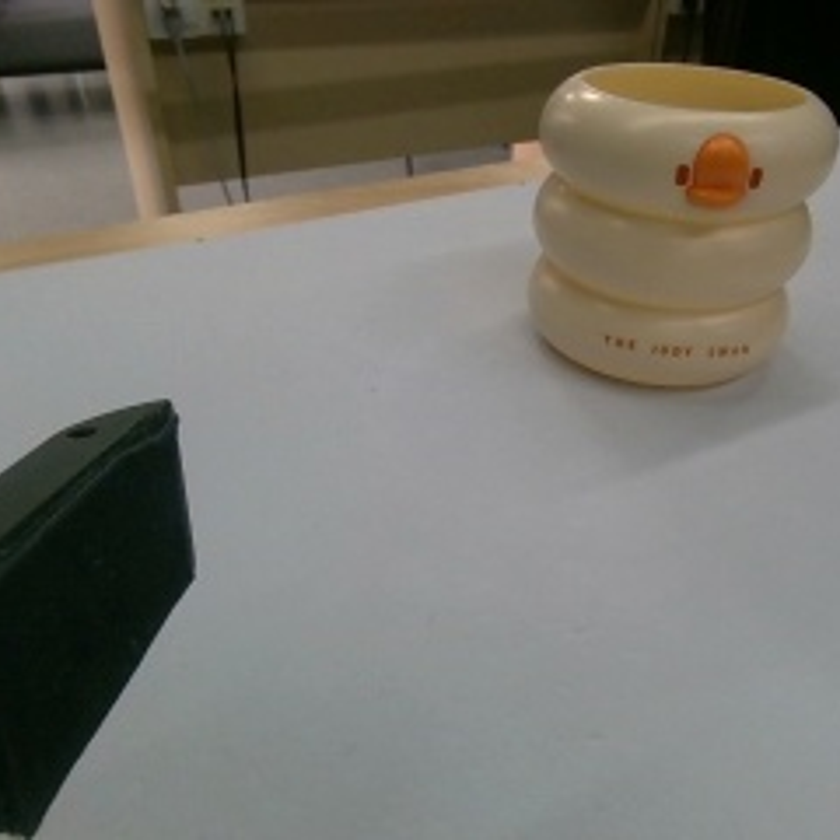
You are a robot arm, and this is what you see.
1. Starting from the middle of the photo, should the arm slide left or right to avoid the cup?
left
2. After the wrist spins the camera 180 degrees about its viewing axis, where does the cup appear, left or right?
left
